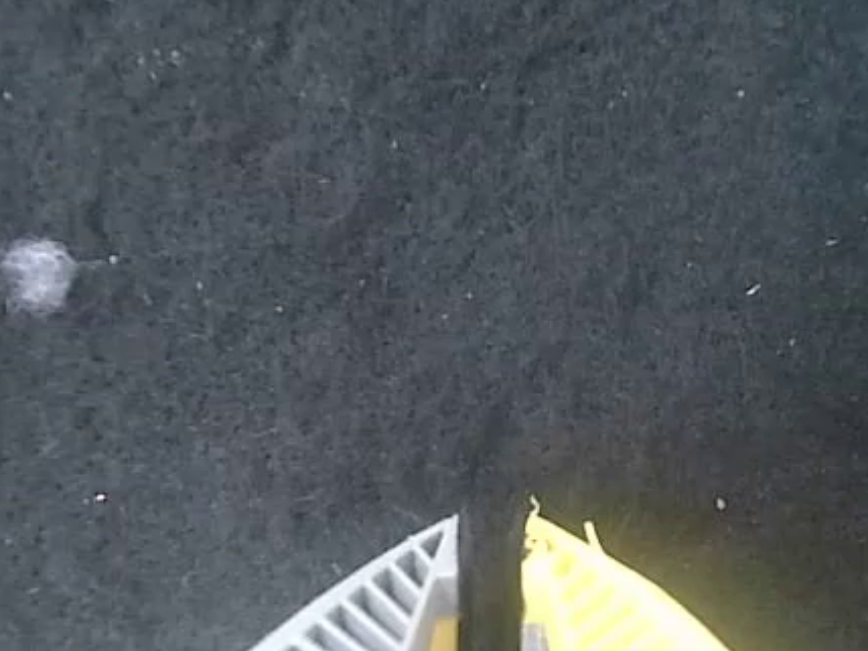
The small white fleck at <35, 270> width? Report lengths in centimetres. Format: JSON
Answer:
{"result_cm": 1.1}
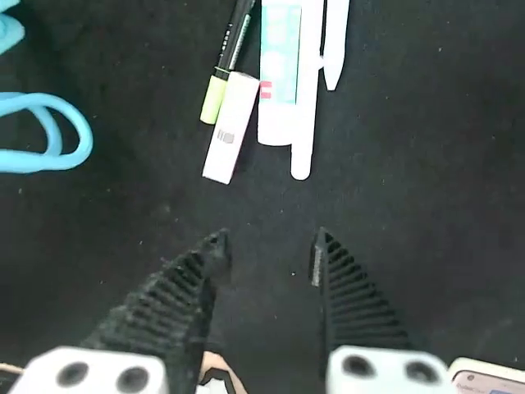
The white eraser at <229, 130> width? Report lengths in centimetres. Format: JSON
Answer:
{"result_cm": 1.7}
